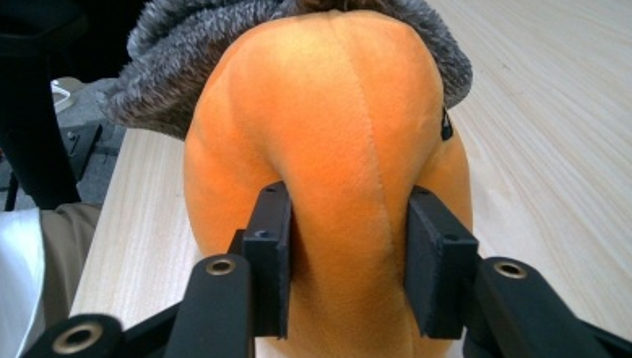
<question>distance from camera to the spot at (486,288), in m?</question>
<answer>0.06 m.</answer>
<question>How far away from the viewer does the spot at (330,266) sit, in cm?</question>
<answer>9 cm.</answer>
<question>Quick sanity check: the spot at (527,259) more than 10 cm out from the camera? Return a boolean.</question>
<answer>True</answer>
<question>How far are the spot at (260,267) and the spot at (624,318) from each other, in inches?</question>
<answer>8 in.</answer>
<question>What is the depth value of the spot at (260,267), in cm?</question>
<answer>7 cm.</answer>
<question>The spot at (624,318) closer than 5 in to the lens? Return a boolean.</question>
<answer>False</answer>
